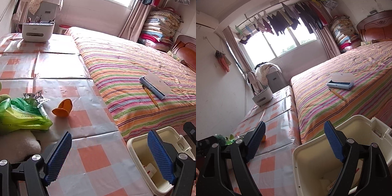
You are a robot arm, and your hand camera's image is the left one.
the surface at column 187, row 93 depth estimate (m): 0.706
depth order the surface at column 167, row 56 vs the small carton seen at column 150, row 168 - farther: surface at column 167, row 56
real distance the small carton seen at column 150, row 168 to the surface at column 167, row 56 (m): 1.823
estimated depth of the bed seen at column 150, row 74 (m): 0.572
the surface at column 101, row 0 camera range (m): 2.073
